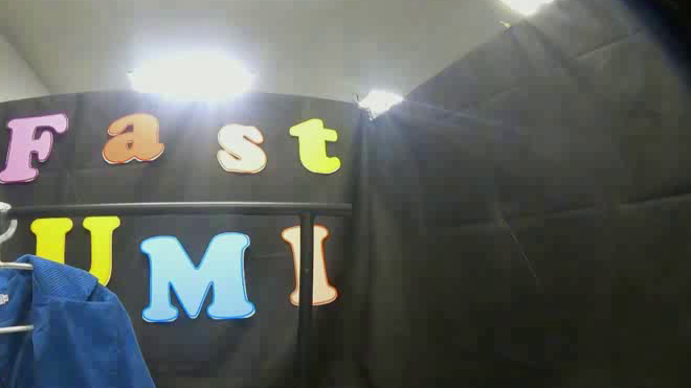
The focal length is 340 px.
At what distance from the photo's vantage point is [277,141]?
125.0 cm

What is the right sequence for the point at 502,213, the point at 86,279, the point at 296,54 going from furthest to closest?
the point at 296,54 > the point at 502,213 > the point at 86,279

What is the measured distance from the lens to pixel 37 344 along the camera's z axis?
0.759 feet

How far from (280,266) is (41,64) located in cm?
283.9

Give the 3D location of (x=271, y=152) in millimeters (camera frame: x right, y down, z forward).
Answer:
(-264, -179, 1220)

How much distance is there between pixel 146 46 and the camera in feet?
7.05

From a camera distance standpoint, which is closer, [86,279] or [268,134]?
[86,279]

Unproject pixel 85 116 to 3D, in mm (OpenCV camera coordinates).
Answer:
(-920, -397, 961)

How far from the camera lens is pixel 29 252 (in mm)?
712

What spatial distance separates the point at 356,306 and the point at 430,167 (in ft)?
1.90

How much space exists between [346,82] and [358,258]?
2590mm

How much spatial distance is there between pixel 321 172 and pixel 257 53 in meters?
1.98

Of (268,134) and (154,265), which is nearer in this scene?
(154,265)

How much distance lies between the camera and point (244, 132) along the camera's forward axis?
121.2cm

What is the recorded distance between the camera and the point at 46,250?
747mm

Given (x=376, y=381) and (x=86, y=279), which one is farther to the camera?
(x=376, y=381)

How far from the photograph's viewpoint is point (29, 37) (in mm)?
1461

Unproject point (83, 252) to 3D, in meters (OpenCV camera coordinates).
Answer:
(-0.821, 0.183, 0.809)

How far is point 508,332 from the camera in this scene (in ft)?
2.21

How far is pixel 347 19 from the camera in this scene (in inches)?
94.64

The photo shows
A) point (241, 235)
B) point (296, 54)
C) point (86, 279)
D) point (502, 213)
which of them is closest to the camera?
point (86, 279)

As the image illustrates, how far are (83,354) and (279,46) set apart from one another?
286.6cm

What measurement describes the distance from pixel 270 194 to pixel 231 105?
0.45 metres
